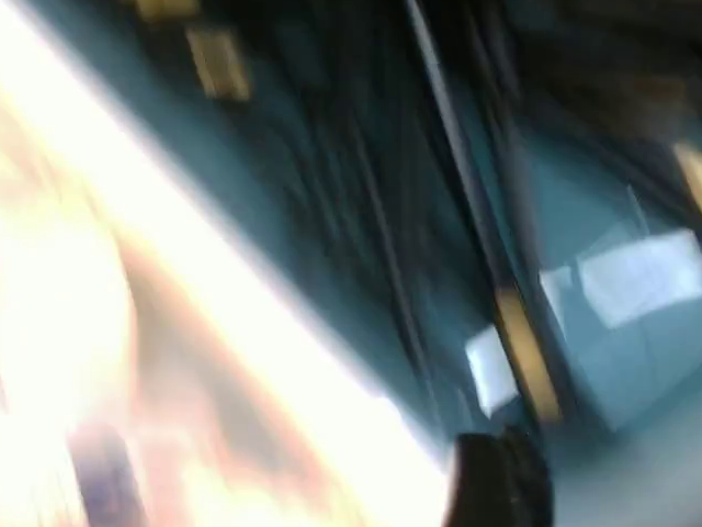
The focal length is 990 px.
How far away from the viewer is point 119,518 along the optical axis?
23.6cm

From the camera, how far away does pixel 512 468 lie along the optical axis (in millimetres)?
100

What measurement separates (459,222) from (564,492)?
0.249 ft

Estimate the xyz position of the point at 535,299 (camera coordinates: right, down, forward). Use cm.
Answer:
(5.0, 1.0, 26.5)

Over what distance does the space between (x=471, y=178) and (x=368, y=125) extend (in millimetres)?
33

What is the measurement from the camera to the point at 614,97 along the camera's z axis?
0.911 ft

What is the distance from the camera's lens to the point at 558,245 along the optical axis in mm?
269

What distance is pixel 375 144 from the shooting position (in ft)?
0.908

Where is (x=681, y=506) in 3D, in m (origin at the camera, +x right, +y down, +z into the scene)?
(0.083, 0.061, 0.250)

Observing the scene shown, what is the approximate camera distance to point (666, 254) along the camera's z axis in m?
0.267

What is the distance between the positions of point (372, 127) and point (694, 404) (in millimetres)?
114

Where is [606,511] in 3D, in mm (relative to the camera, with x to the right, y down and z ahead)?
(65, 63, 252)

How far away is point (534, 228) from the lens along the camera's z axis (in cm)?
27.0

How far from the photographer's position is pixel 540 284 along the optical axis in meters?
0.266

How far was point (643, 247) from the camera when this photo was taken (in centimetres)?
26.8
